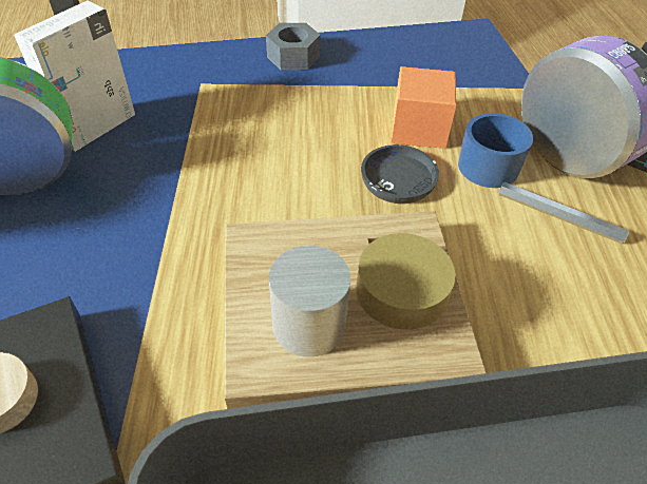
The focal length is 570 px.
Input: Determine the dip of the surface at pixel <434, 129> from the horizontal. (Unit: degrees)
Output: 90
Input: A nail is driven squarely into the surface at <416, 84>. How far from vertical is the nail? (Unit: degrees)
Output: 0
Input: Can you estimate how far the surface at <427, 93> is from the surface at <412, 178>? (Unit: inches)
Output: 2
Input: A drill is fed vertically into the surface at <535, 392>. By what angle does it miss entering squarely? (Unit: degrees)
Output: 90
